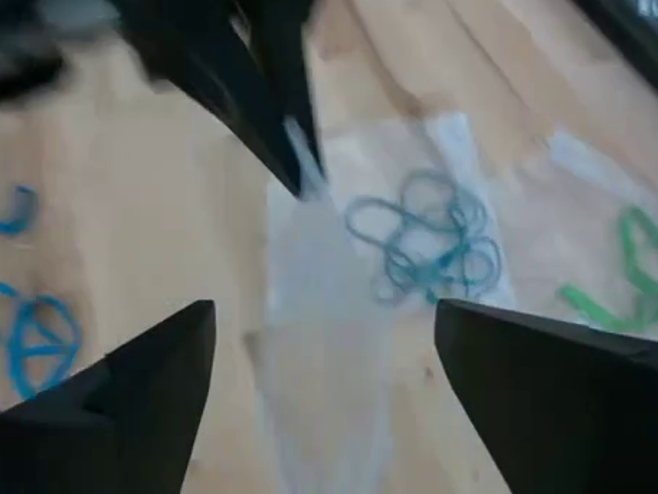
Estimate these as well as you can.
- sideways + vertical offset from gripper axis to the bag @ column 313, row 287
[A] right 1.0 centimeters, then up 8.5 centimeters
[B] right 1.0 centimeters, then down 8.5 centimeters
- B
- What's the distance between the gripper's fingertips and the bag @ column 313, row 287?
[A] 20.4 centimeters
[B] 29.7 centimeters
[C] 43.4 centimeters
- A
